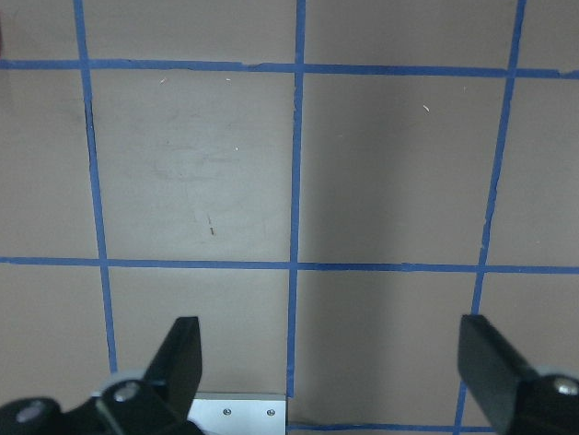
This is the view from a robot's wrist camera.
d_depth(the surface at (x=455, y=343), the surface at (x=242, y=62)): 3.8 inches
d_depth(the surface at (x=65, y=248), the surface at (x=526, y=13)): 3.3 inches
the surface at (x=348, y=158) distance from viewpoint: 20.1 inches
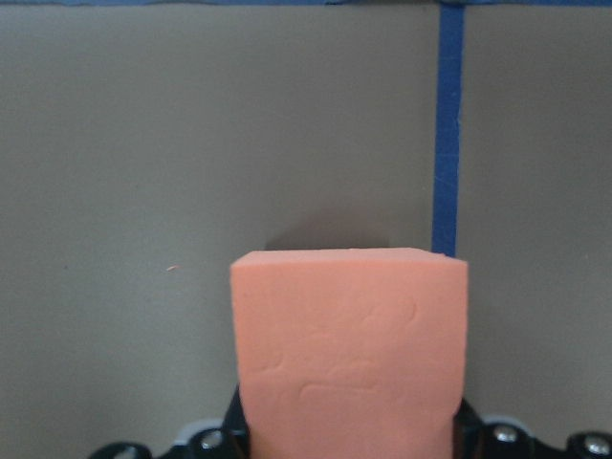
d_depth(the surface at (x=217, y=163), the surface at (x=400, y=354)): 2.6 inches
the surface at (x=459, y=215) distance from viewpoint: 7.2 inches
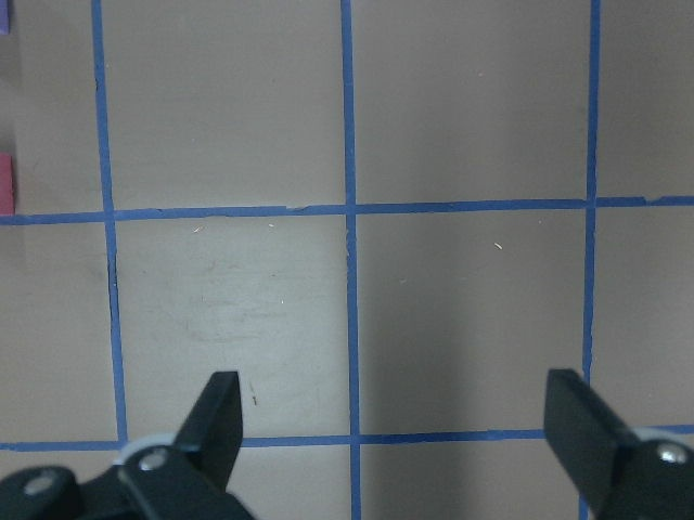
d_depth(the surface at (x=30, y=157), the surface at (x=197, y=433)): 15.2 inches
the surface at (x=131, y=138) distance from viewpoint: 19.5 inches
